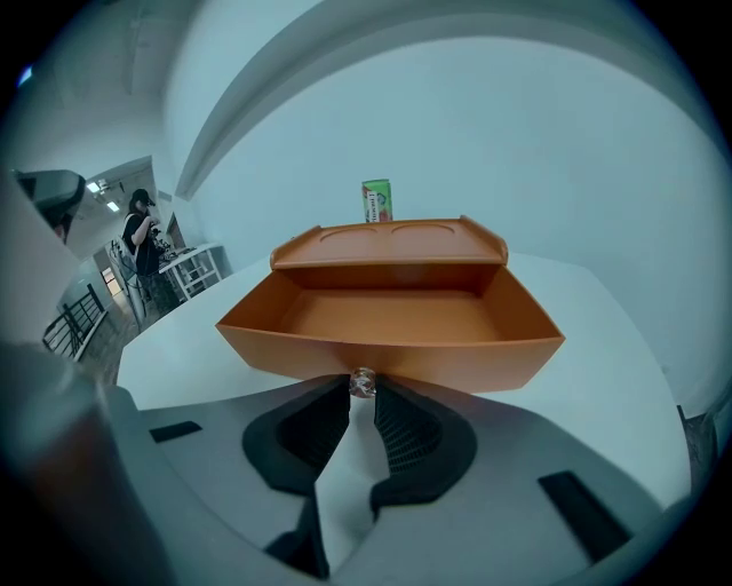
(1) Compute the norm of the vector from the spot at pixel (x=241, y=242) to the spot at pixel (x=239, y=196). [millimetres] Digits only.
Solution: 358
(2) Out of the spot at pixel (x=241, y=242) and the spot at pixel (x=245, y=271), which is closer in?
Solution: spot at pixel (x=245, y=271)
(3) How far from the camera would you say the spot at pixel (x=239, y=196) is? [millimetres] Digits only.
Solution: 843
(4) The spot at pixel (x=458, y=198): more than 700 millimetres from the lens or not? Answer yes or no.
Solution: No
(5) Which of these two is further from the camera: the spot at pixel (x=357, y=216), the spot at pixel (x=291, y=264)?
Solution: spot at pixel (x=357, y=216)
(6) Tell me if the spot at pixel (x=443, y=252) is beyond 340 millimetres from the camera. Answer yes or no.
Solution: No
(7) How far are the spot at pixel (x=291, y=264) and the spot at pixel (x=458, y=198) from each other? [millimetres] Digits only.
Solution: 450
(8) Please give distance of the spot at pixel (x=245, y=271) from the spot at pixel (x=357, y=216). [millimetres] Digits only.
Solution: 396
